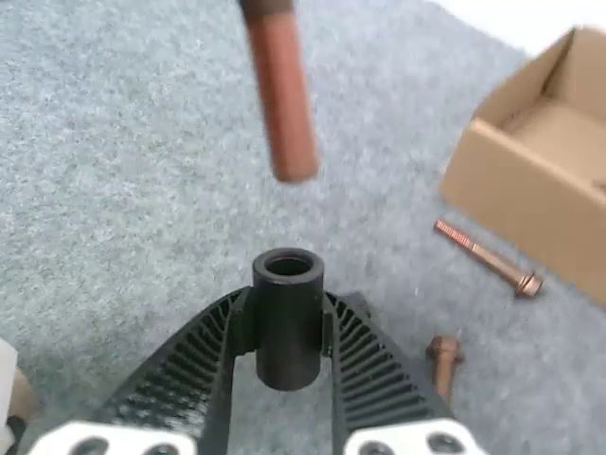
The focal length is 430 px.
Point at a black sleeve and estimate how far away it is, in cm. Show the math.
Pixel: (286, 332)
Opposite edges: (287, 247), (287, 391)
Size in the image = 391 - 247 = 144 px
True size ≈ 4.2 cm
Distance = focal length * true size / size in the image = 430 * 4.2 / 144 = 12.5 cm
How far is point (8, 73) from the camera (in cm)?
35.9
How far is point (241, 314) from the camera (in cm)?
11.6
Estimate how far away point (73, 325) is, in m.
0.24
